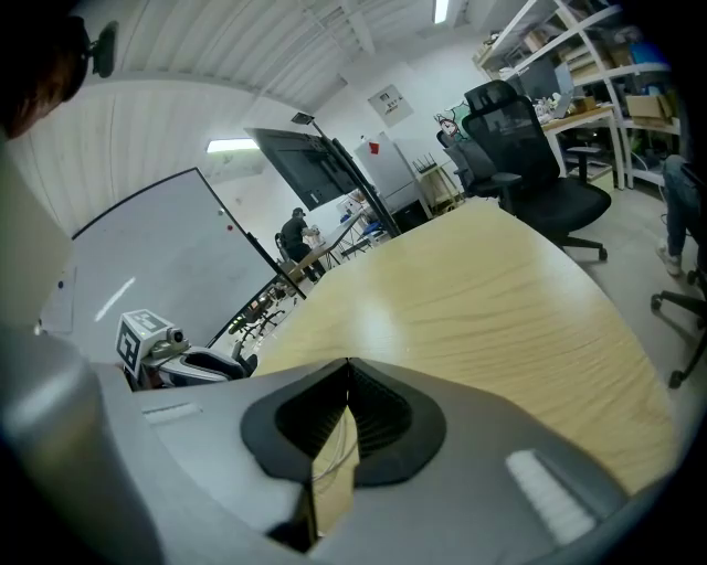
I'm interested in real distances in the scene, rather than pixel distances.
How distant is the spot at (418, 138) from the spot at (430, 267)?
~274.6 centimeters

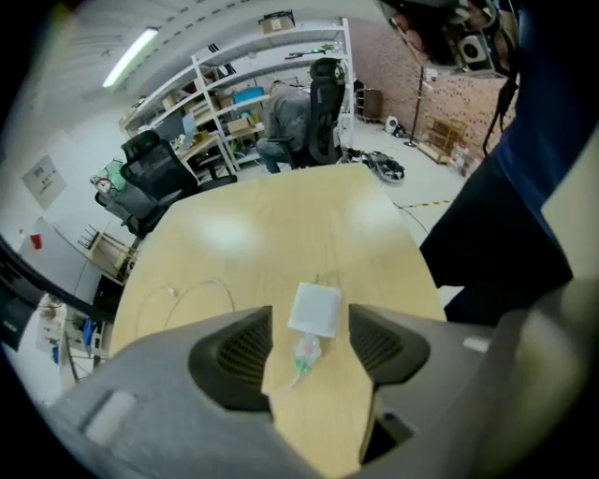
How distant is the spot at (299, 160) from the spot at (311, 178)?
~93.7 centimeters

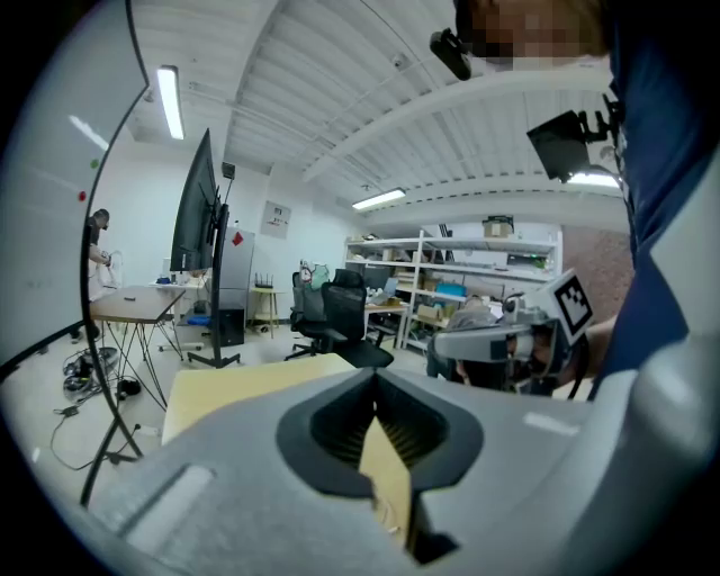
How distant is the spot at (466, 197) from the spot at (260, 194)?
~351.3 centimeters

